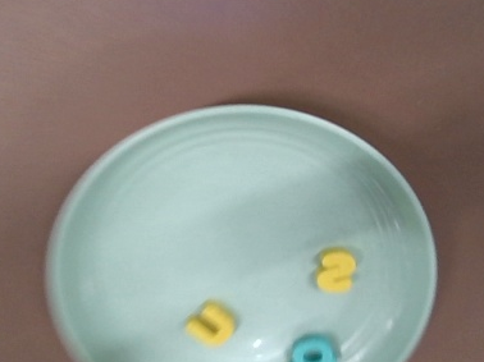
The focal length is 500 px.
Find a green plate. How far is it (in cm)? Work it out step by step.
Position in the image: (218, 207)
Edge pixels: (48, 271), (435, 271)
Span in pixels = 435 - 48 = 387 px
Real span ≈ 19.6 cm
Depth = focal length * real span / span in pixels = 500 * 19.6 / 387 = 25.3 cm
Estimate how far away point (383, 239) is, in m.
0.260
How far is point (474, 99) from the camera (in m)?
0.236
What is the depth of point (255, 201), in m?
0.257
